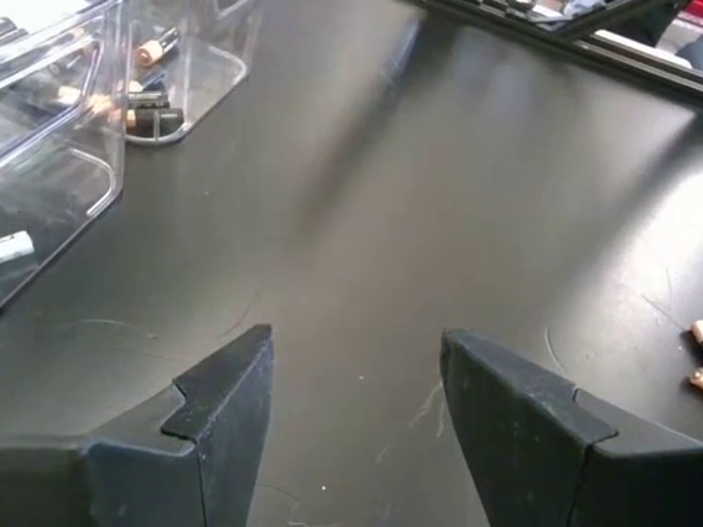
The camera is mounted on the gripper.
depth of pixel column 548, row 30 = 61.8 cm.
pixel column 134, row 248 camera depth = 23.6 cm.
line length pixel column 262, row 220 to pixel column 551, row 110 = 35.5 cm.
